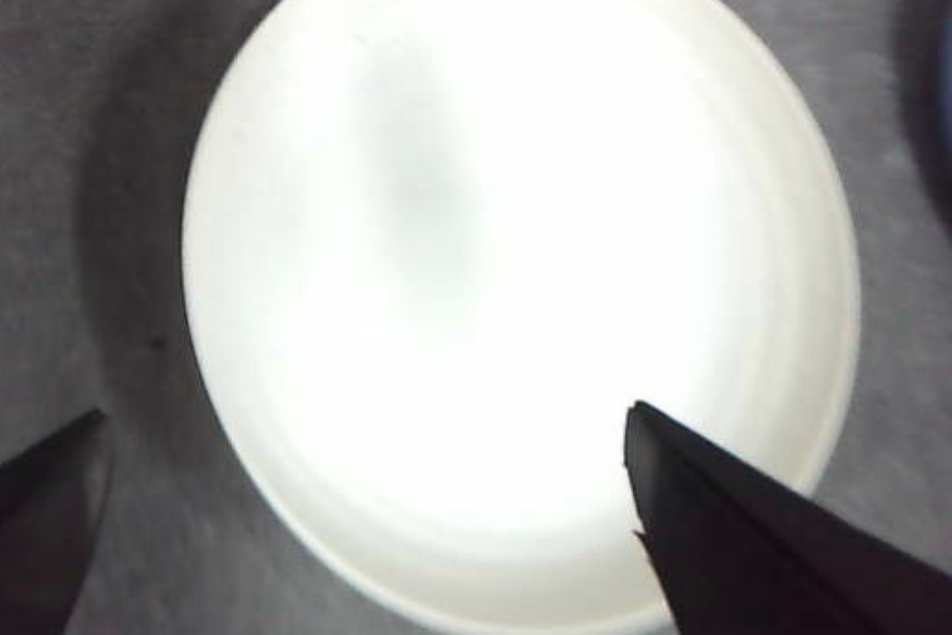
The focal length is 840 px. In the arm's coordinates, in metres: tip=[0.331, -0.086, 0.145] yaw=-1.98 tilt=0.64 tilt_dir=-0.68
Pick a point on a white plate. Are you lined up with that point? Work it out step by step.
White plate: pixel (516, 272)
Where the gripper would land if lowered straight down: (298, 440)
Gap right in the picture ≈ 0.069 m
Gap up in the picture ≈ 0.050 m
Picture right, in the arm's axes = (cos(yaw), sin(yaw)) = (cos(-1.98), sin(-1.98)) = (-0.398, -0.917)
Picture up, in the arm's axes = (-sin(yaw), cos(yaw)) = (0.917, -0.398)
Move = gap right × picture right + gap up × picture up = 0.069 × (-0.398, -0.917) + 0.050 × (0.917, -0.398) = (0.018, -0.083) m
New position = tip + move = (0.331, -0.086) + (0.018, -0.083) = (0.349, -0.169) m
Distance to move = √(0.018² + (-0.083)²) = 0.085 m
Lined up (within 0.02 m)? 0.085 ≥ 0.02, so no
